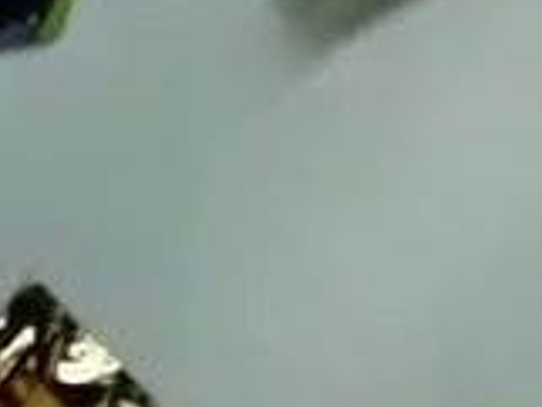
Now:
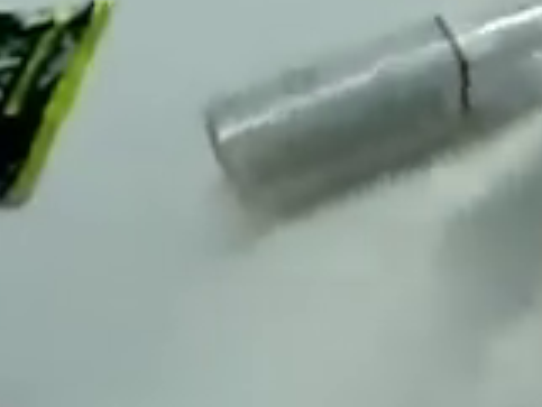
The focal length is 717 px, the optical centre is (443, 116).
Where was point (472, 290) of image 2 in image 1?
out of view
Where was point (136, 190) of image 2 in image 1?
[173, 10]
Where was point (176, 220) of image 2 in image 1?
[217, 36]
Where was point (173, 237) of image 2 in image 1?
[213, 54]
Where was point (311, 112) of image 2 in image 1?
out of view
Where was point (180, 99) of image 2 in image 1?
out of view
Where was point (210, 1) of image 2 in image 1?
out of view
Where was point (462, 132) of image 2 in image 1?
out of view
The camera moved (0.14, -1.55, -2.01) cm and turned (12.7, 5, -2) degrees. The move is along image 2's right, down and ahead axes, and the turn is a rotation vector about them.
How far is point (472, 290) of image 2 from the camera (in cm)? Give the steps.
Same point in image 1: out of view, so can't triangulate
Depth: about 19.9 cm
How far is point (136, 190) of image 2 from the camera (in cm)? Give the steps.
Same point in image 1: (173, 10)
Lens distortion: too large to triangulate
Depth: about 23.3 cm
